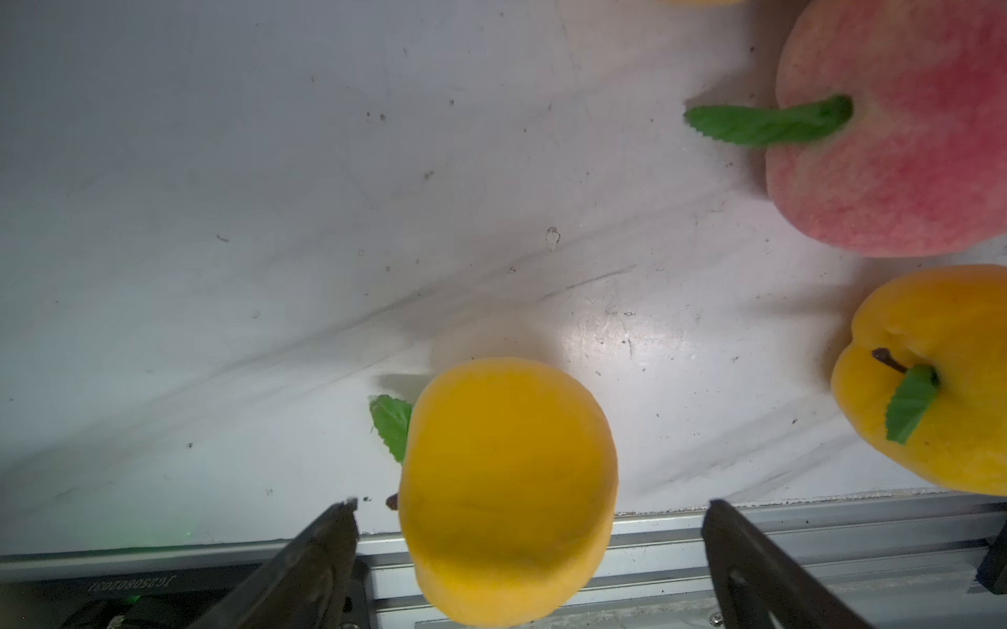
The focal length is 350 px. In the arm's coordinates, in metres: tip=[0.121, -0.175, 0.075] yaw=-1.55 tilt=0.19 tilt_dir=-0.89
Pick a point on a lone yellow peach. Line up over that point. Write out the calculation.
Lone yellow peach: at (506, 479)
Spot straight below the gripper: (521, 516)
Gap right in the picture ≈ -0.004 m
Gap up in the picture ≈ 0.011 m
Picture right, in the arm's axes = (cos(yaw), sin(yaw)) = (cos(-1.55), sin(-1.55)) = (0.021, -1.000)
Picture up, in the arm's axes = (-sin(yaw), cos(yaw)) = (1.000, 0.021)
Move = gap right * picture right + gap up * picture up = -0.004 * (0.021, -1.000) + 0.011 * (1.000, 0.021) = (0.011, 0.004) m
New position = tip + move = (0.121, -0.175) + (0.011, 0.004) = (0.132, -0.171) m
Length of the move = sqrt(0.011^2 + 0.004^2) = 0.012 m
Lined up before the move (within 0.02 m)? 0.012 < 0.02, so yes
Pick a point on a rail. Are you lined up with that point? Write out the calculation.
Rail: at (817, 523)
Spot straight below the gripper: (521, 516)
Gap right in the picture ≈ 0.189 m
Gap up in the picture ≈ -0.104 m
Picture right, in the arm's axes = (cos(yaw), sin(yaw)) = (cos(-1.55), sin(-1.55)) = (0.021, -1.000)
Picture up, in the arm's axes = (-sin(yaw), cos(yaw)) = (1.000, 0.021)
Move = gap right * picture right + gap up * picture up = 0.189 * (0.021, -1.000) + (-0.104) * (1.000, 0.021) = (-0.100, -0.191) m
New position = tip + move = (0.121, -0.175) + (-0.100, -0.191) = (0.021, -0.366) m
Length of the move = sqrt((-0.100)^2 + (-0.191)^2) = 0.216 m
Lined up (within 0.02 m)? 0.216 >= 0.02, so no
